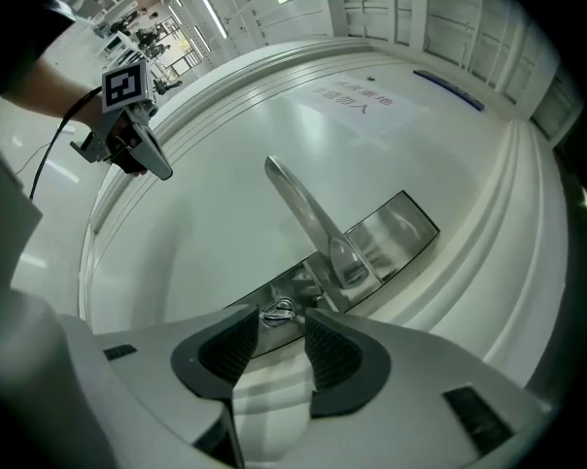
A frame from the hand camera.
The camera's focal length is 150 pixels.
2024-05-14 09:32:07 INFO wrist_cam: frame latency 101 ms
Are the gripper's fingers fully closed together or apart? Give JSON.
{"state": "apart"}
How far does point (297, 299) lie from the point of view of this shot in inches? Just the number.
5.6
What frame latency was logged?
101 ms
Is the distance from the camera to the spot seen at (277, 312) smaller than the distance from the camera to the lever handle seen at (302, 208)?
no
depth from camera for point (237, 212)
In inches, please. Just the number.
8.2
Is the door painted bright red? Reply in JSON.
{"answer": "no"}
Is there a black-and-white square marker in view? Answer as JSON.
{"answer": "yes"}
